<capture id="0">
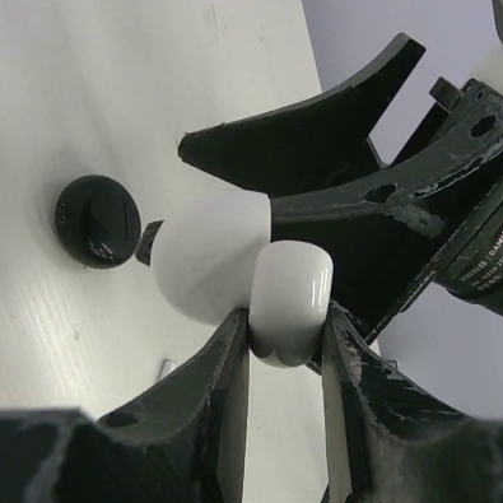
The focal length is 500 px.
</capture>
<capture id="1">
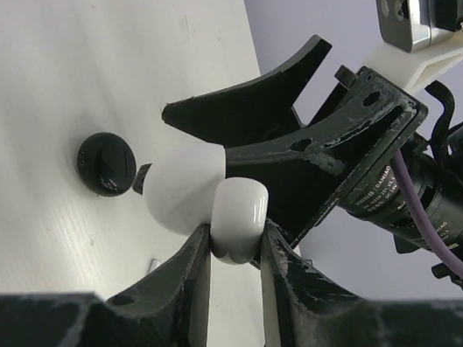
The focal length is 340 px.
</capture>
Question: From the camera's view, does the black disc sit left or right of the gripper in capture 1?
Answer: Left.

